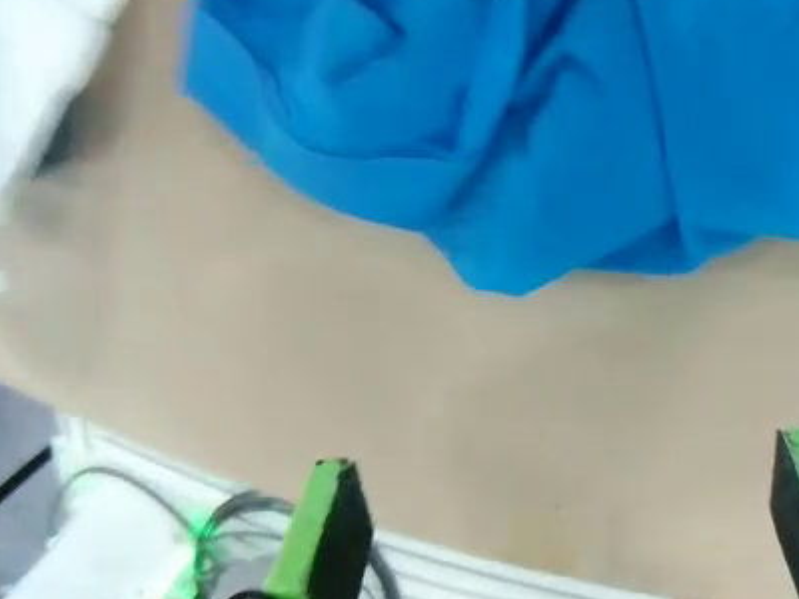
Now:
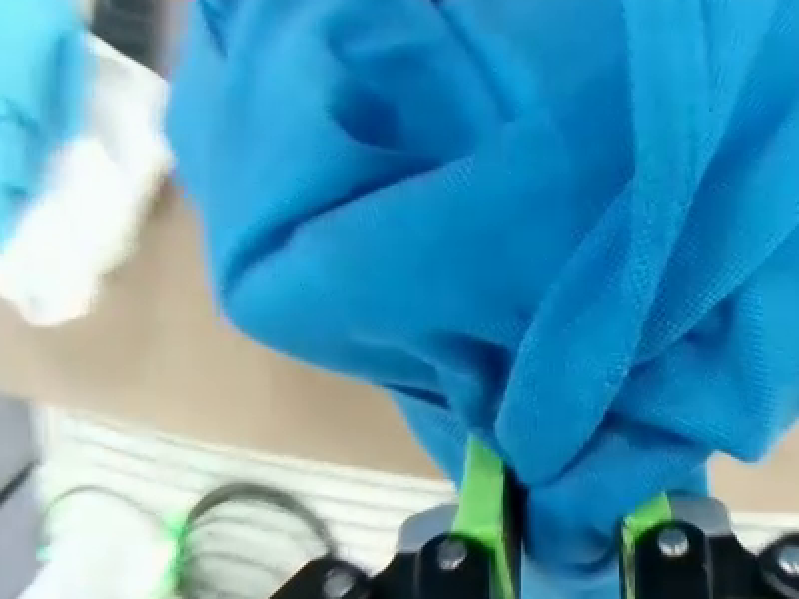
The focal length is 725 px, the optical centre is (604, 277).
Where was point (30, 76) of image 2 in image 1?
out of view
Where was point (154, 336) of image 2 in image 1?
[112, 316]
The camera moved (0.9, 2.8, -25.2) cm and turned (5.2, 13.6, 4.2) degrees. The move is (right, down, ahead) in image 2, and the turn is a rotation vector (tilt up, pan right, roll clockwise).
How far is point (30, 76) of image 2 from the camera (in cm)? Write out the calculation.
Same point in image 1: out of view, so can't triangulate
Depth ≈ 29.7 cm
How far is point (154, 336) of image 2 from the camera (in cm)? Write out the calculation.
Same point in image 1: (112, 316)
Lens distortion: too large to triangulate
Depth ≈ 54.0 cm
